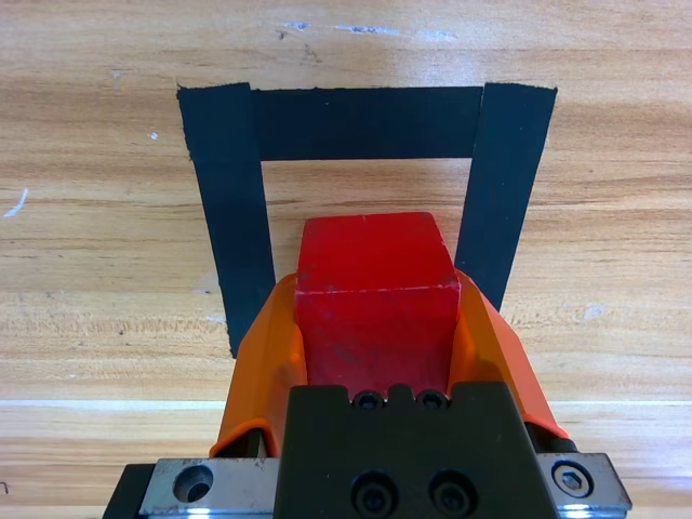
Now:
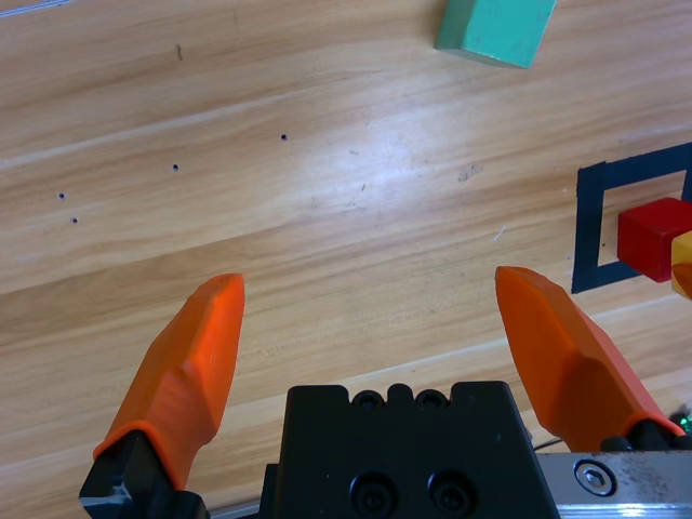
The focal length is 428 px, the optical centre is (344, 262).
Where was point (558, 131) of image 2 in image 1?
out of view
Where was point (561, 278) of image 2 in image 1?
[203, 326]
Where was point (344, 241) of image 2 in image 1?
out of view
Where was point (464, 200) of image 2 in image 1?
out of view
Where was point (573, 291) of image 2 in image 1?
[234, 354]
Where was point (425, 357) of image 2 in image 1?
out of view
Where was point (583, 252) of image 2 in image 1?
[240, 285]
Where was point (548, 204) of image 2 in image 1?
[122, 163]
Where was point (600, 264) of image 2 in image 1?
hidden
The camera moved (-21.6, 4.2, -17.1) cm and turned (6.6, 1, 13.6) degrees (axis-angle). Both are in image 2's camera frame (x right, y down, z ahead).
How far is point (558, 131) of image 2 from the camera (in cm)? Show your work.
In image 1: out of view, so can't triangulate
Depth ~ 27.5 cm
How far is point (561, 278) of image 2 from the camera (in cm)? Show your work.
In image 1: (203, 326)
Lens distortion: small
Without the rotation = (203, 326) rotated by (-6.6, -1, -13.6) degrees = (216, 411)
Shift in x = 216 - 561 = -345 px
Pixels from centre = 216 - 344 = -128 px
Depth = (focal length * move right - pixels from centre * move ahead) / shift = (428 * (-21.6) - (-128) * (-17.1)) / (-345) = (-9244.8 - 2188.8) / (-345) = -11433.6 / (-345) = 33.1 cm
